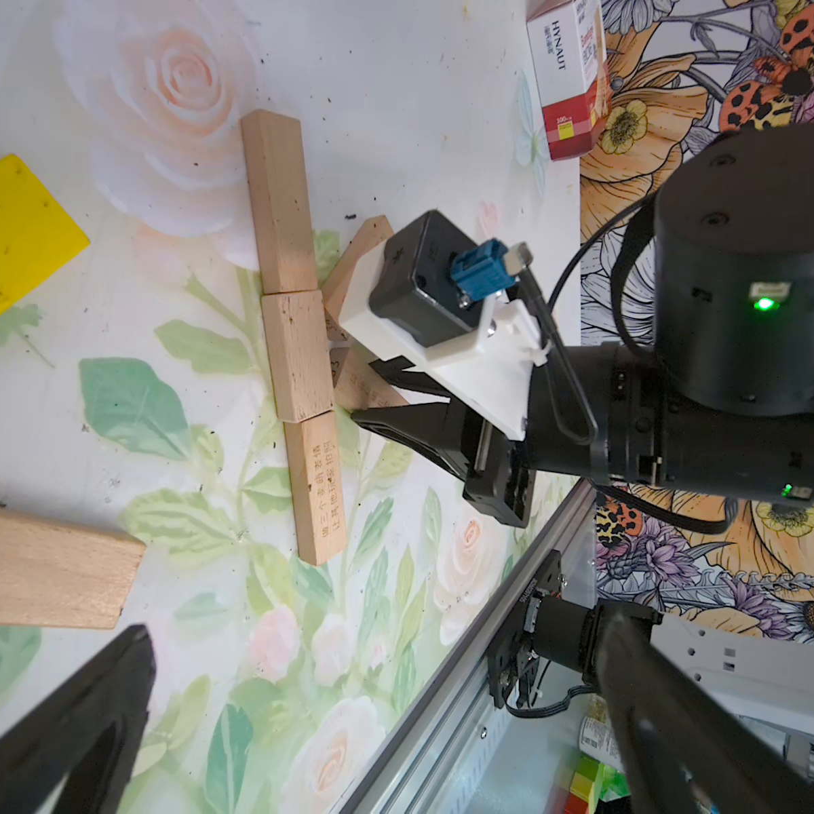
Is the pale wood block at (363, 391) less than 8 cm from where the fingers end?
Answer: No.
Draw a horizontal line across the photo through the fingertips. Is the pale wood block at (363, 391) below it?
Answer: No.
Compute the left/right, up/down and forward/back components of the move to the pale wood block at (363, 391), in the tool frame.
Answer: Left 1.1 cm, down 3.5 cm, forward 18.4 cm.
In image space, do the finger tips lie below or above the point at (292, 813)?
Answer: Above.
